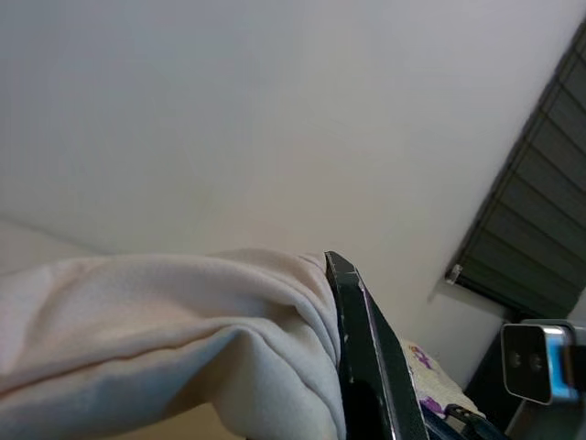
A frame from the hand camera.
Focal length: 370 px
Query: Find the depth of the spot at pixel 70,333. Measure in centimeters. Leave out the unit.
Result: 6.5
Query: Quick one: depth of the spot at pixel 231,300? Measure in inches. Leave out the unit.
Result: 2.8
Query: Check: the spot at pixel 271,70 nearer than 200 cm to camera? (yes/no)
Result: yes
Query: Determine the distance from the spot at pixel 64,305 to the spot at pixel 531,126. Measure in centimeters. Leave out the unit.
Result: 130.1
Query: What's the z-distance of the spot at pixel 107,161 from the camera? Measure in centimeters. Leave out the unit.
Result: 82.8
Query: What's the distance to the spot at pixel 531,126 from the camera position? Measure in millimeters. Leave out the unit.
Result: 1100
